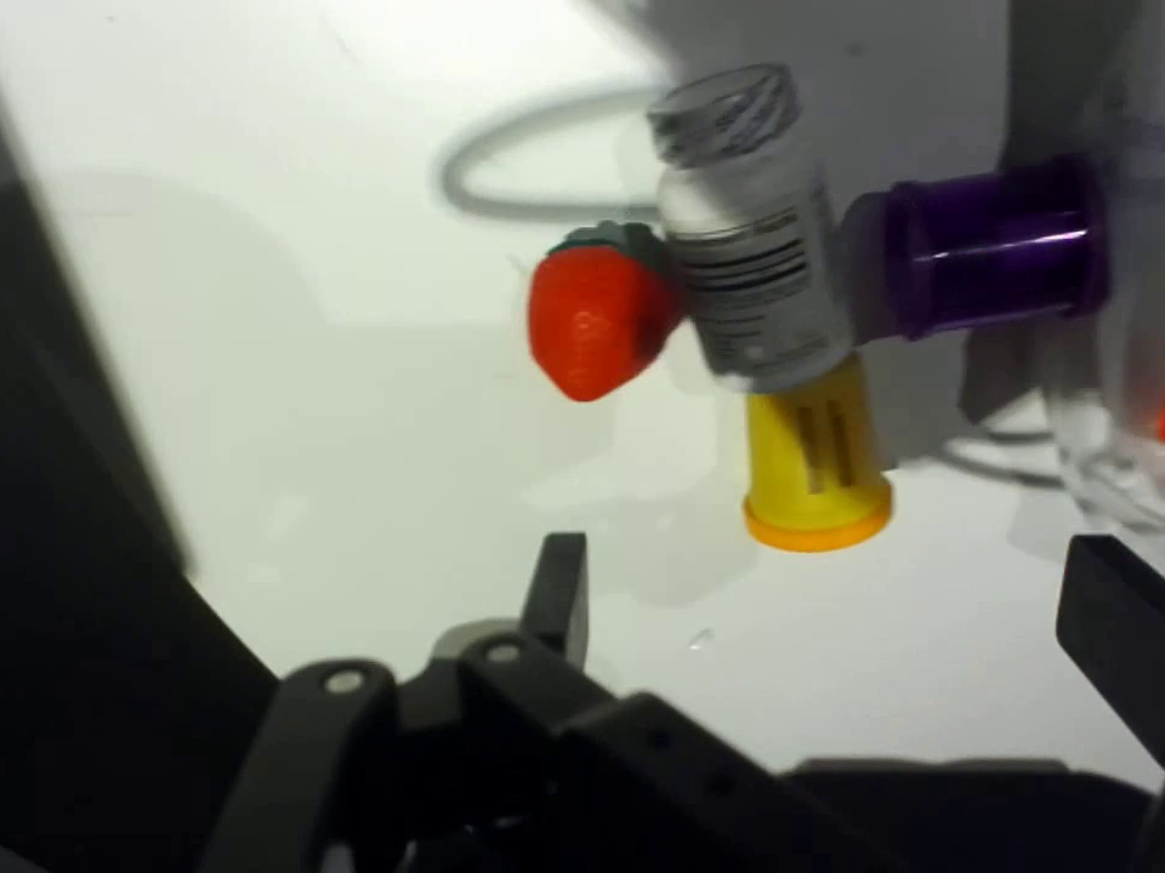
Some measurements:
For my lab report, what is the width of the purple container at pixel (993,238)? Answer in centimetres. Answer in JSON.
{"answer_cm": 4.0}
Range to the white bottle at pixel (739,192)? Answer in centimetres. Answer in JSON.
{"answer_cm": 23.1}
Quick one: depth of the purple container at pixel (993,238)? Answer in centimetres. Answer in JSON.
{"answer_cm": 24.0}
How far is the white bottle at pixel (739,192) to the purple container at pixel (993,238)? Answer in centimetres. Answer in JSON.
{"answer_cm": 7.1}
